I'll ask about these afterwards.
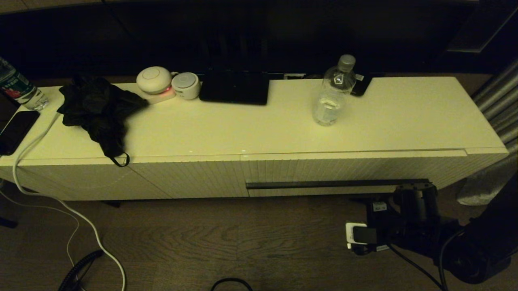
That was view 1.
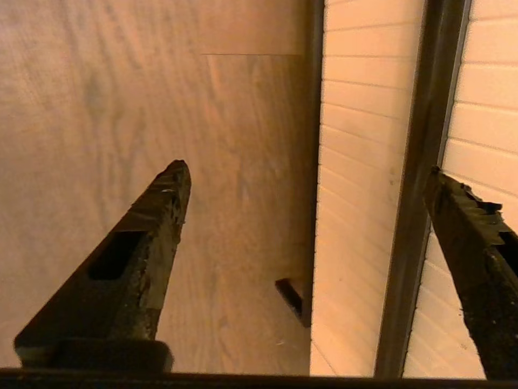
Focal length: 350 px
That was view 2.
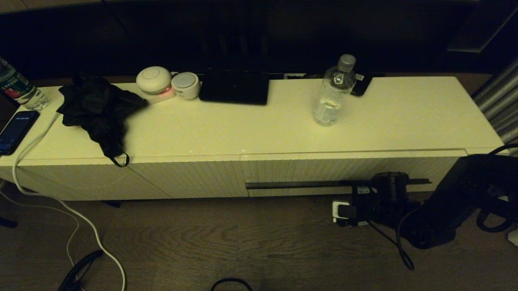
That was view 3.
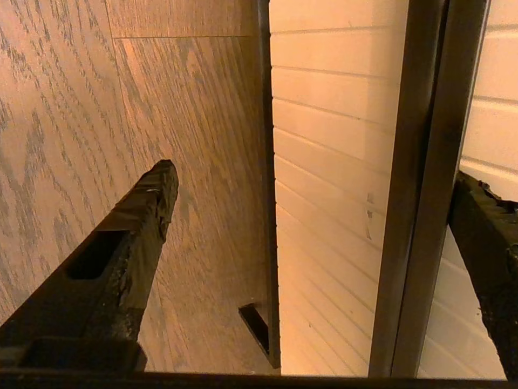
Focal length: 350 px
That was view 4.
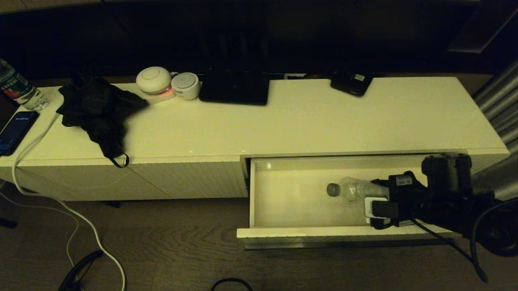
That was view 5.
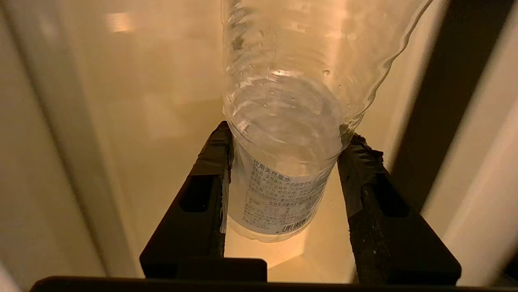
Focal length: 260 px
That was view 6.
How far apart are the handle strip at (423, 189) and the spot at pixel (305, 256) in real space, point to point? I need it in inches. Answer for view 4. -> 5.7
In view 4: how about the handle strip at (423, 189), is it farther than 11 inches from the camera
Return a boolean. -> false
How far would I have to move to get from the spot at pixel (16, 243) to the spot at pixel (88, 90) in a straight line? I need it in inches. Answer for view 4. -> 6.1
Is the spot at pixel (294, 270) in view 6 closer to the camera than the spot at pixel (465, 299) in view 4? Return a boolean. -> false
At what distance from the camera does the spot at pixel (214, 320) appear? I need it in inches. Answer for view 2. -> 21.2
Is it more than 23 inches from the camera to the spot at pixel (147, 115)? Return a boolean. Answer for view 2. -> false
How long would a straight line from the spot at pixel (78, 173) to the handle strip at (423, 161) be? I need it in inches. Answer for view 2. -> 14.0
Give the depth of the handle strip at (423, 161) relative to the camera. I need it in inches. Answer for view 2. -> 8.5
